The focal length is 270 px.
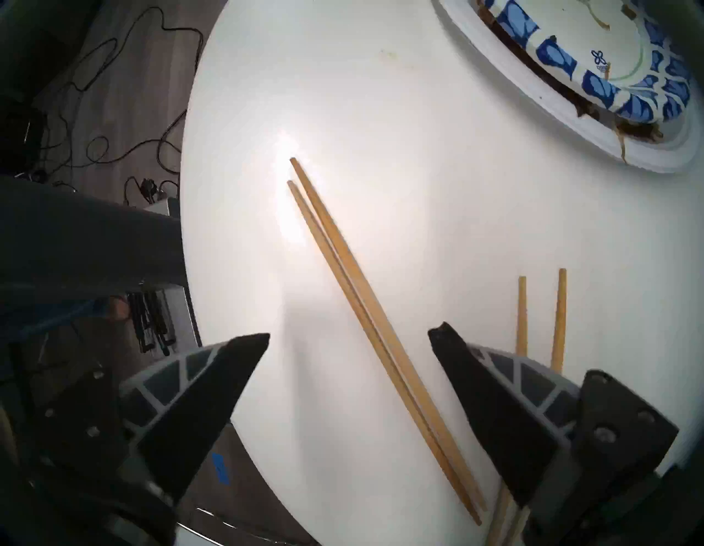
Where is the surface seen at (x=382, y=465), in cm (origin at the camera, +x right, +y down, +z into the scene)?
(1.9, 11.4, 14.2)

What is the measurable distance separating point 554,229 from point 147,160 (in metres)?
1.308

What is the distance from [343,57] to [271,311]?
6.06 inches

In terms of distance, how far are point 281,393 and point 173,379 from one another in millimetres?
87

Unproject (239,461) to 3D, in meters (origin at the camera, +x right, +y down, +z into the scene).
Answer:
(-0.420, 0.748, 0.921)

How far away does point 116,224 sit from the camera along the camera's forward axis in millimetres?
234

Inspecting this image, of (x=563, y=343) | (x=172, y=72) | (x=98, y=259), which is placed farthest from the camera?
(x=172, y=72)

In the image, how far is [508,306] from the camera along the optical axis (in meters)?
0.137

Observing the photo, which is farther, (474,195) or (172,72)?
(172,72)

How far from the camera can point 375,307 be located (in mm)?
143

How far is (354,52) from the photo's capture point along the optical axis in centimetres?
14.5

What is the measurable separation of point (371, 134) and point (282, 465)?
0.200 m

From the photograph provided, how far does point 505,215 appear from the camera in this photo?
0.138 m

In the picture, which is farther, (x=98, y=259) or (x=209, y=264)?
(x=98, y=259)

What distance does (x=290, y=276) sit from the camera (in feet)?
0.483

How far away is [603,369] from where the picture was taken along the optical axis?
131 mm

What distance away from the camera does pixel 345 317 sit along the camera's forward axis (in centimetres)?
14.4

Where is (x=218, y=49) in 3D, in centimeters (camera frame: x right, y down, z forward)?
(-8.7, -14.5, 15.3)

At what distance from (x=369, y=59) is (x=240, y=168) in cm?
9.9

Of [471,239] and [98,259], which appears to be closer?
[471,239]

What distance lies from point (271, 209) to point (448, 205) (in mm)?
97

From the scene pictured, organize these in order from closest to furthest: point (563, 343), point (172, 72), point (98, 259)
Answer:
point (563, 343) < point (98, 259) < point (172, 72)

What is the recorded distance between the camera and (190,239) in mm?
152
